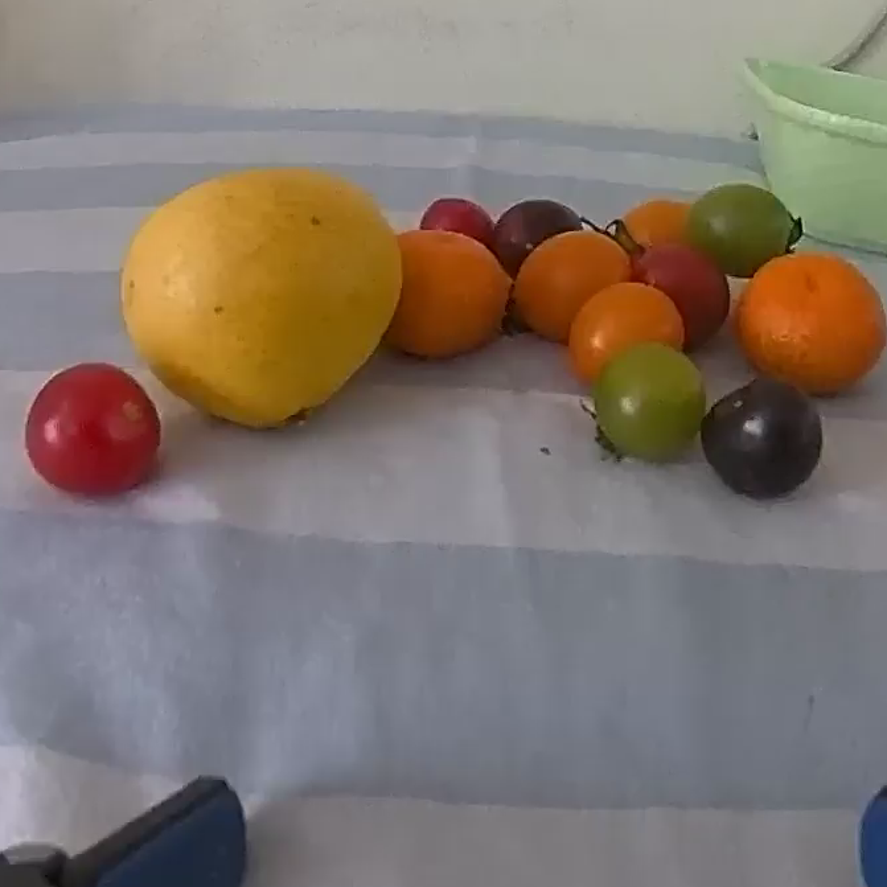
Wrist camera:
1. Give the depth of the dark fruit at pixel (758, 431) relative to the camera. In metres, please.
Depth: 0.217 metres.
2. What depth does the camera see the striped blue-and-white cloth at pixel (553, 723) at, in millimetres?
Its depth is about 174 millimetres.
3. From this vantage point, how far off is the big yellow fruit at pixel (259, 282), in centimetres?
Its depth is about 19.5 centimetres.
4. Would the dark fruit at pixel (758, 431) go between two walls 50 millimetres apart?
yes
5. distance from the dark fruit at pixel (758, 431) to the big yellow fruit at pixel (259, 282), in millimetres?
Best guess: 114 millimetres.
